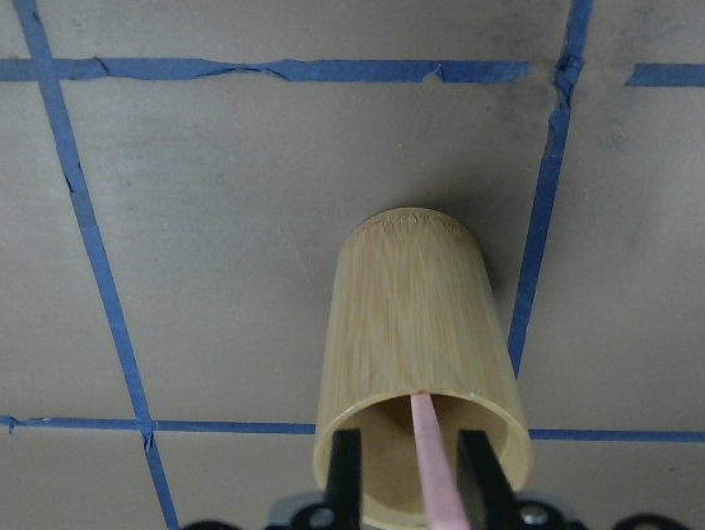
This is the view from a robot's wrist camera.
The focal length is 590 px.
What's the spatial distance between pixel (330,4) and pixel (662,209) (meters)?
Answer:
0.190
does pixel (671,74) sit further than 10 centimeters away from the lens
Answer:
Yep
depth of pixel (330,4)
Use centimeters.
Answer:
24.6
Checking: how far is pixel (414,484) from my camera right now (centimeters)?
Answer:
25.4
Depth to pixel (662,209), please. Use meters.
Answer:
0.290
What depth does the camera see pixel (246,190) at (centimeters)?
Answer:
29.8
